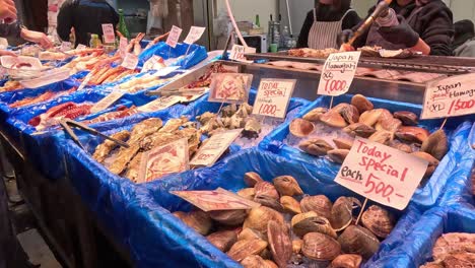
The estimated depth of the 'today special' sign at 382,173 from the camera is 103 cm.
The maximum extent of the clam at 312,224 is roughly 9 cm.
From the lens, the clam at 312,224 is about 103 cm away.
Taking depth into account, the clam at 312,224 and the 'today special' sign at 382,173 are 17 cm apart.
